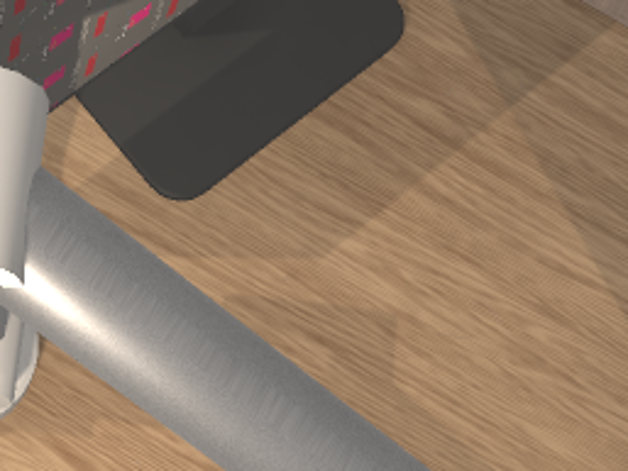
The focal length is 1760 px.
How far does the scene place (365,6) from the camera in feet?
3.967

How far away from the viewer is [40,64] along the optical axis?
932 mm

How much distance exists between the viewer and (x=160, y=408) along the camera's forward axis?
30.70 inches

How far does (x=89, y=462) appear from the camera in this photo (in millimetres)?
1099
